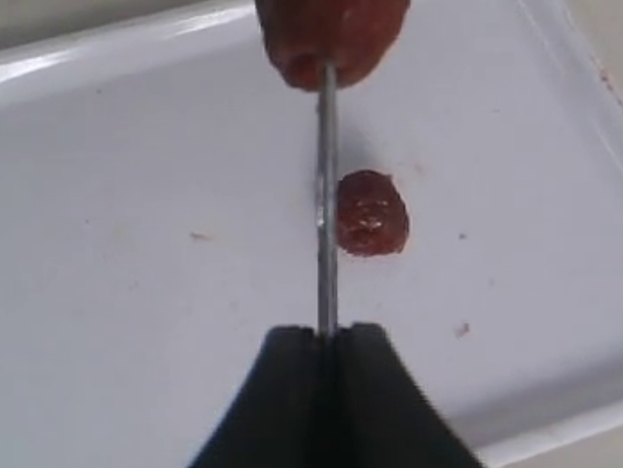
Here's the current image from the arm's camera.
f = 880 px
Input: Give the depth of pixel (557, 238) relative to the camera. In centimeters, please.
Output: It's 30.0cm away.
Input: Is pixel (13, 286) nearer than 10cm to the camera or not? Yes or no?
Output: No.
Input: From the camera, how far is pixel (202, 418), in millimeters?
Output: I'd say 275mm.
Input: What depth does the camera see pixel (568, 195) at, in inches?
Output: It's about 12.1in away.
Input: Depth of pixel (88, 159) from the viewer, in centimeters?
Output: Roughly 31.7cm.
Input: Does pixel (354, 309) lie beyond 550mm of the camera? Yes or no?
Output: No.
